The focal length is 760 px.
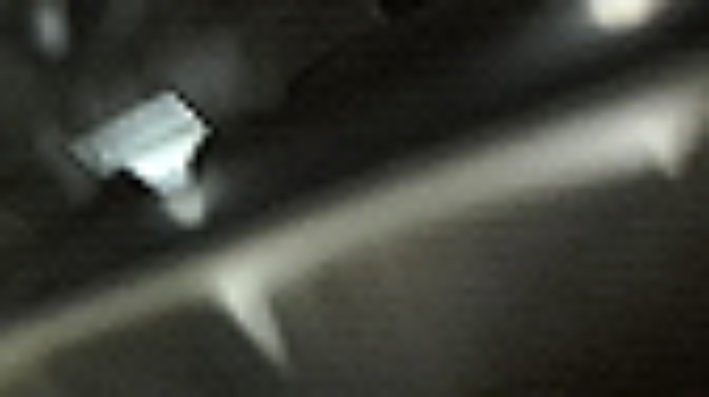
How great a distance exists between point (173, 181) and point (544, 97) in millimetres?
59

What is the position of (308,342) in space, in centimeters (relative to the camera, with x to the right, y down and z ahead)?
(-0.6, 1.7, 9.3)

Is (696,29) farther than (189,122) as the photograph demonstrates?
No

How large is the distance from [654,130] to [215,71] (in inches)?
2.25

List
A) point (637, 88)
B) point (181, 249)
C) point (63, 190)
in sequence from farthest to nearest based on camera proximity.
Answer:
1. point (63, 190)
2. point (181, 249)
3. point (637, 88)

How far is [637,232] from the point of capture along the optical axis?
0.079 meters

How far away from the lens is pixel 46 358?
109 millimetres

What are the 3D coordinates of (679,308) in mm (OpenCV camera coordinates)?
(31, 10, 82)

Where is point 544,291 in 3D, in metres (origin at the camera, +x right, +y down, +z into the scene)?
(0.019, 0.009, 0.084)

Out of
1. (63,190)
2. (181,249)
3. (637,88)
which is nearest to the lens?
(637,88)

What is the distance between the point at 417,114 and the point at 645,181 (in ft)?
0.087

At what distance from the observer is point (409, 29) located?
9.6 centimetres

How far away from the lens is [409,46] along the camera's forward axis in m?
0.096

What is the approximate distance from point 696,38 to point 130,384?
0.260 feet

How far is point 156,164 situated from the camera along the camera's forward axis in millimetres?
115

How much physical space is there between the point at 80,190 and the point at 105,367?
1.21 inches

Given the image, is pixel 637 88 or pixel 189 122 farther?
pixel 189 122

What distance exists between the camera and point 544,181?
0.261 feet

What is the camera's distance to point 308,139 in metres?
0.101

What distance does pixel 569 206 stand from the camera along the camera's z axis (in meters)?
0.080

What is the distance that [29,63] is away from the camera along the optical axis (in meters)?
0.109

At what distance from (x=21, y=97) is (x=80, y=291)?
0.111 ft

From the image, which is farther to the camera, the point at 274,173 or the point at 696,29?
the point at 274,173
